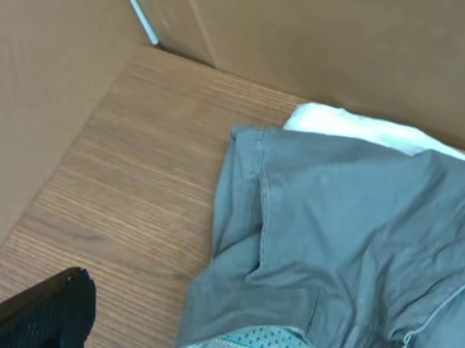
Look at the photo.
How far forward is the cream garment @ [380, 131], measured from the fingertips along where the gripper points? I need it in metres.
0.33 m.

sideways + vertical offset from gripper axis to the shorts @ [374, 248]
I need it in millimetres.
Right by 74 mm and down by 173 mm.

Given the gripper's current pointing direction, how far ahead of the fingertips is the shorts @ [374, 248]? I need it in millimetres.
222 mm.

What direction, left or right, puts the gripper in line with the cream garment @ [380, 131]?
Right.

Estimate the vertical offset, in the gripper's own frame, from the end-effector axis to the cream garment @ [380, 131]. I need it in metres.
Down by 0.11 m.

